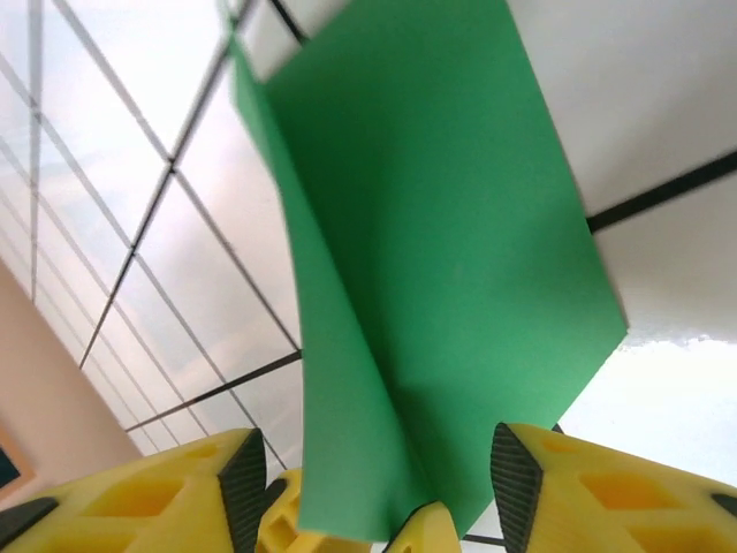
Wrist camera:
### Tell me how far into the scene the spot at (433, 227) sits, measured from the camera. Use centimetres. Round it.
Approx. 12 cm

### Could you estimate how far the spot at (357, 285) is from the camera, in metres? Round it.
Approx. 0.15 m

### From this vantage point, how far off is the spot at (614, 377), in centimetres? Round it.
Approx. 11 cm

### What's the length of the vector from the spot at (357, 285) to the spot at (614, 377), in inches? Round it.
Approx. 3 in

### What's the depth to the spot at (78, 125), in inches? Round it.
Approx. 9 in

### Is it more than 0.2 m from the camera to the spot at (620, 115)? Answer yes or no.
No

